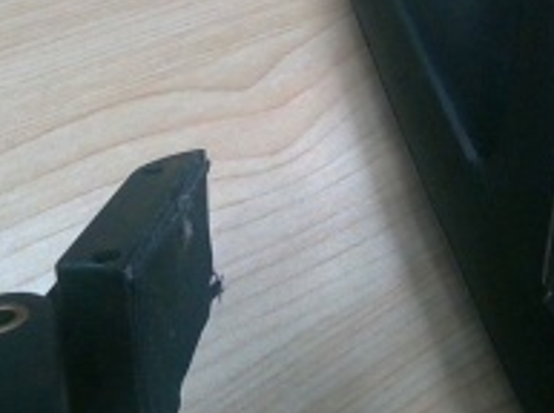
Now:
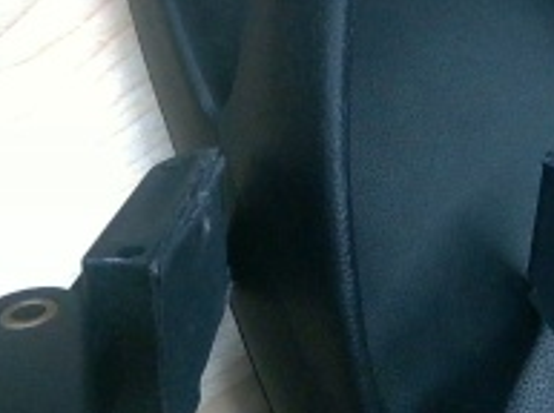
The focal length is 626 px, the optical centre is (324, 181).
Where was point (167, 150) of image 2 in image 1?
[400, 190]
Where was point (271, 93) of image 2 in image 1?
[538, 154]
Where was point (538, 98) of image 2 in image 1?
out of view
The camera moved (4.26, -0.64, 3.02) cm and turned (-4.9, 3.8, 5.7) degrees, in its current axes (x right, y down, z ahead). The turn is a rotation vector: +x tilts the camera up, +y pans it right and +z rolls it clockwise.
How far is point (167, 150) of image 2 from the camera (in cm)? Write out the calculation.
Match in image 1: (400, 190)
Lens distortion: small
Corrected for the turn = (400, 190) rotated by (4.9, -3.8, -5.7) degrees = (356, 131)
Parallax in x = 356 - 167 = 189 px
Pixels from centre = 356 - 324 = 32 px
Depth = (focal length * move right - pixels from centre * move ahead) / parallax = (626 * 4.26 - 32 * 3.02) / 189 = (2666.76 - 96.64) / 189 = 2570.12 / 189 = 13.6 cm
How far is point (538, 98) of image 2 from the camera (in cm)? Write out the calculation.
Match in image 1: out of view, so can't triangulate
Depth ≈ 11.9 cm
